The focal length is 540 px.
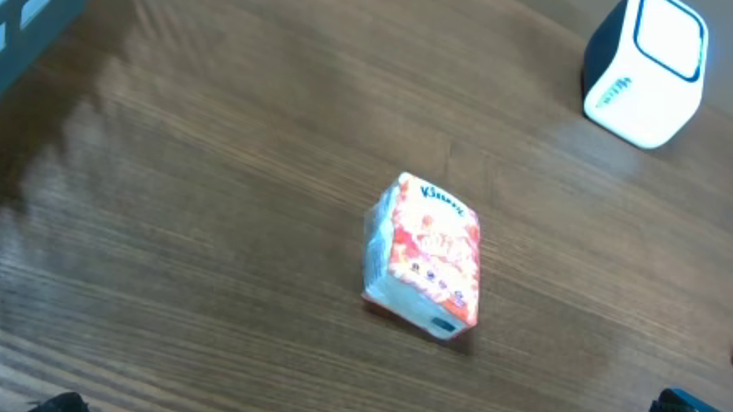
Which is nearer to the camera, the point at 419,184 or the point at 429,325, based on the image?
the point at 429,325

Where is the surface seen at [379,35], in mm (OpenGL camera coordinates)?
(10, 131, -420)

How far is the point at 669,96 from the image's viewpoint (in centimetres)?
44.8

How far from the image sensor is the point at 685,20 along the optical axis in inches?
19.10

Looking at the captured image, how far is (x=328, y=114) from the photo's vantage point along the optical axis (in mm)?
337

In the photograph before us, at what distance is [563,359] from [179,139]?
23.8 centimetres

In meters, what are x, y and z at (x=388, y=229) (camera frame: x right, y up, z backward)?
(0.010, -0.011, -0.261)

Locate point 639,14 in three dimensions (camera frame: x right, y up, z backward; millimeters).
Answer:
(238, 167, -469)

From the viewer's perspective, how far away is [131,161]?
10.15 inches

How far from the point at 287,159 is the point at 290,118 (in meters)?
0.034

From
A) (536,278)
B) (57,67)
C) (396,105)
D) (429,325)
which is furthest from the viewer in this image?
(396,105)

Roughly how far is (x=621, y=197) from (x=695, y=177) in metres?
0.134

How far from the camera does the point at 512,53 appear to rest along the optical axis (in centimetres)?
49.5

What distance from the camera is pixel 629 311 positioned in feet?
1.120

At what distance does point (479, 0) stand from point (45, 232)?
45.2cm

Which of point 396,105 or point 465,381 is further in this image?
point 396,105

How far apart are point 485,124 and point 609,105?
0.138m

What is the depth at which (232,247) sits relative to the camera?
0.825 feet

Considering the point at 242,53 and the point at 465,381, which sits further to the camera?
the point at 242,53

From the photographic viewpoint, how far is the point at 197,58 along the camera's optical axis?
320 mm

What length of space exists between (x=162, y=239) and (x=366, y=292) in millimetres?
95

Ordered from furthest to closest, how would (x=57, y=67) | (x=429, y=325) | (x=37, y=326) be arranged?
1. (x=57, y=67)
2. (x=429, y=325)
3. (x=37, y=326)

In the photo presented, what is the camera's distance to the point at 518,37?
0.522m
